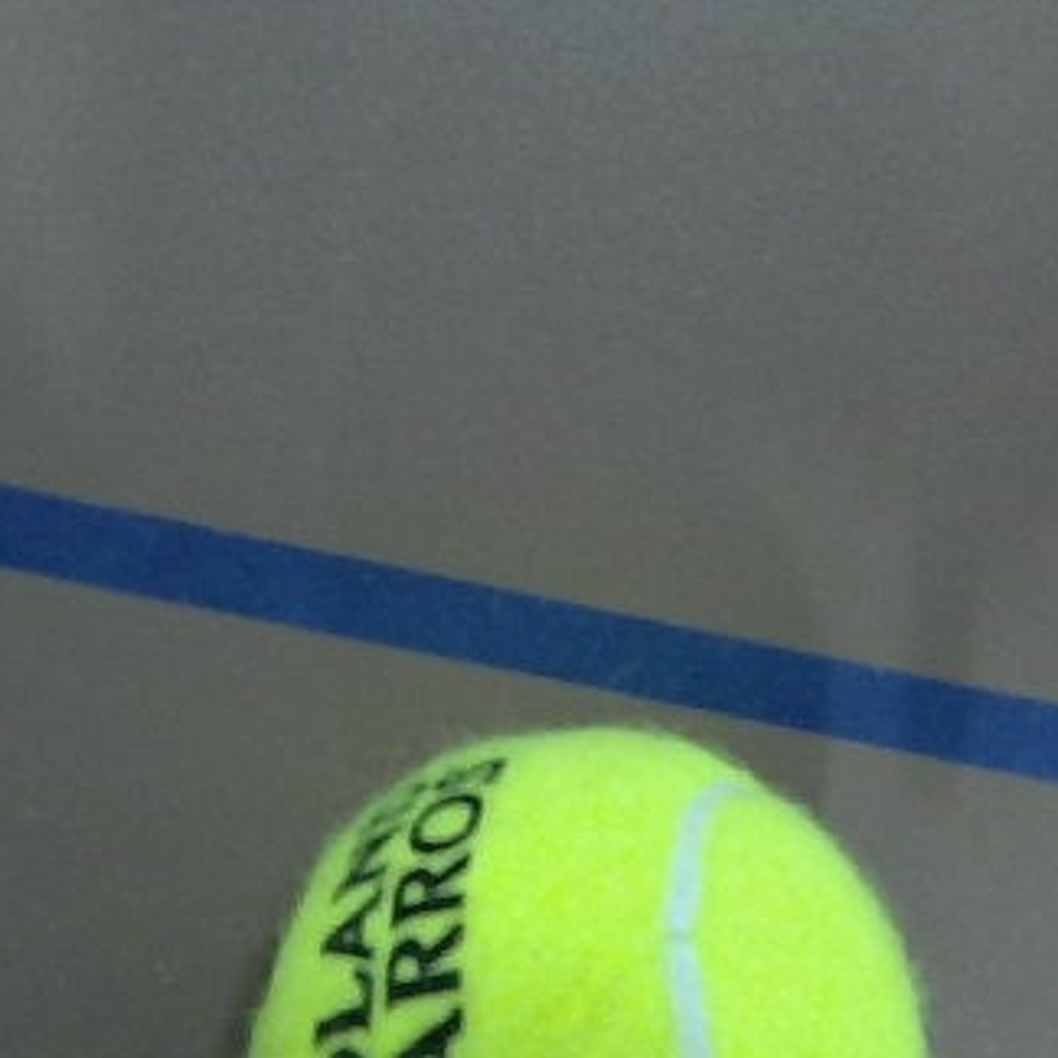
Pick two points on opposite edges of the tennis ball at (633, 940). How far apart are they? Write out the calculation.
Real size ≈ 6.2 cm
Opposite edges: (285, 940), (899, 940)
Apparent size = 899 - 285 = 614 px
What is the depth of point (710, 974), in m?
0.13
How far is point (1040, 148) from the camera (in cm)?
19.2
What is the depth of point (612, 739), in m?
0.16
